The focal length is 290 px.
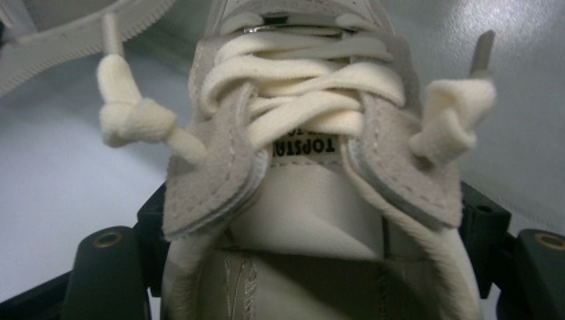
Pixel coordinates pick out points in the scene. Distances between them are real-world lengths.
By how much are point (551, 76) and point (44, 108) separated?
32.9 cm

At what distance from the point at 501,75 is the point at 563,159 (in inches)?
2.38

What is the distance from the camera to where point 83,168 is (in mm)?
176

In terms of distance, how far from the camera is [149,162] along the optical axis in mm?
175

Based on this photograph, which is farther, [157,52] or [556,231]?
[157,52]

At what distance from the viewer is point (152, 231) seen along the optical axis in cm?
6.6

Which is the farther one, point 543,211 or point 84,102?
point 84,102

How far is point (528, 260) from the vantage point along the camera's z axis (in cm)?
5.8

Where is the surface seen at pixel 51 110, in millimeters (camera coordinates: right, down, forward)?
(-155, -33, 193)

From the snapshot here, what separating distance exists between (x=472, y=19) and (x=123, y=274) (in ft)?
0.820

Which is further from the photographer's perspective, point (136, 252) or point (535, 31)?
point (535, 31)

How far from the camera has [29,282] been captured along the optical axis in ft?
0.500

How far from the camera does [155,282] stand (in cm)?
6.6

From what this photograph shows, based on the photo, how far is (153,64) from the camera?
202 millimetres

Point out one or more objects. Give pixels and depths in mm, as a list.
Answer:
- collar (181, 276): 60 mm

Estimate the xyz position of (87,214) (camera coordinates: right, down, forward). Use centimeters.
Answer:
(-11.2, 3.1, 16.5)

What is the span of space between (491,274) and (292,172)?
53mm

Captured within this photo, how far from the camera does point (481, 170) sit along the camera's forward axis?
0.162m
